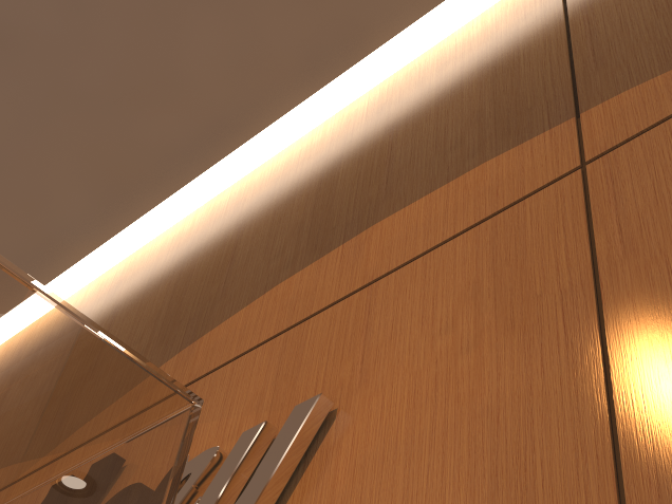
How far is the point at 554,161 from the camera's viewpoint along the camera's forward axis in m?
1.58

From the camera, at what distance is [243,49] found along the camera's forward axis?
2.27 meters

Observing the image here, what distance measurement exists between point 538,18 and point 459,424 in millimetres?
1004

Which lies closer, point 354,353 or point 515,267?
point 515,267

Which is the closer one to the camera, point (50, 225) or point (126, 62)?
point (126, 62)

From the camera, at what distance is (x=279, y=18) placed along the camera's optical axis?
86.7 inches

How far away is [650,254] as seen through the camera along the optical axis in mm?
1265

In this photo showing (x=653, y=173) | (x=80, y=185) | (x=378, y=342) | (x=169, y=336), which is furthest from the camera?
(x=80, y=185)

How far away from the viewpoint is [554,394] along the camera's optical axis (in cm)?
123

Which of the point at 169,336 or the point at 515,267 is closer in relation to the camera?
the point at 515,267

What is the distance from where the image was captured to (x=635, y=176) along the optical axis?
4.57 feet

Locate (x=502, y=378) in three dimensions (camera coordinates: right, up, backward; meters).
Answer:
(0.24, -0.18, -1.32)

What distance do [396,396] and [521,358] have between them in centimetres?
24

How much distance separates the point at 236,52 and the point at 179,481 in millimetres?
1483

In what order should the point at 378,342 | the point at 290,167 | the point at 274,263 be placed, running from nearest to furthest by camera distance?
the point at 378,342 < the point at 274,263 < the point at 290,167

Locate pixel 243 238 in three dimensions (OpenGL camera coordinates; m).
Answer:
(-0.23, 0.03, -2.32)

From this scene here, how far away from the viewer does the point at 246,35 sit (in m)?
2.24

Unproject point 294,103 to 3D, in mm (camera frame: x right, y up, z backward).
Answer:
(-103, 372, -2356)

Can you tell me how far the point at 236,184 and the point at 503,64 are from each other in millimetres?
935

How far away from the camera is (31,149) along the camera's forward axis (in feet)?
8.42

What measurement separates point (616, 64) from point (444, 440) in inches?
29.6

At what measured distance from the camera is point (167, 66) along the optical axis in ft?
7.65

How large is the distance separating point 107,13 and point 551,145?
46.3 inches
